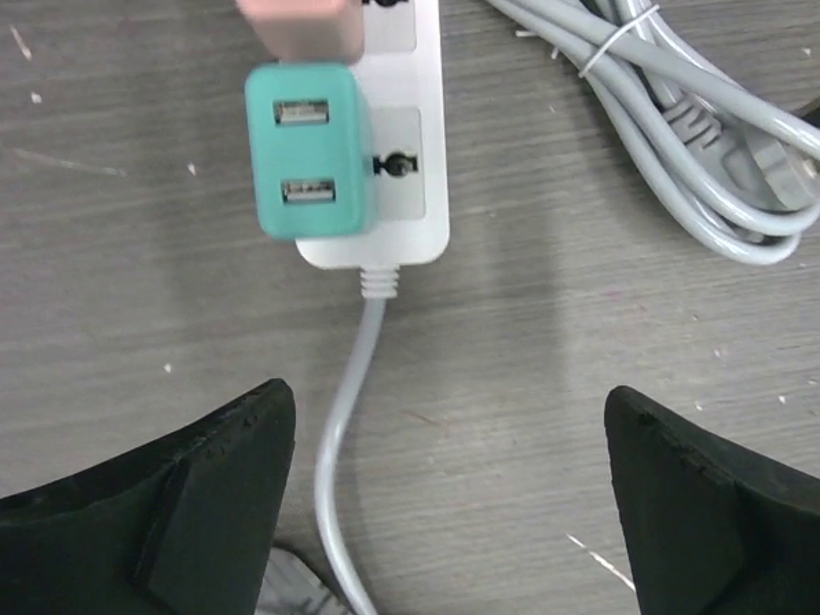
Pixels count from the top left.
the white plastic power strip near (412,171) horizontal side vs hand - left
forward gap from the jaw tips along the gripper's axis to the white plastic power strip near (412,171) - 72 millimetres
the pink plug near (301,19) side-to-side offset from the gripper axis - left by 33 millimetres
fingertip plane to the pink plug near (301,19) - 57 millimetres
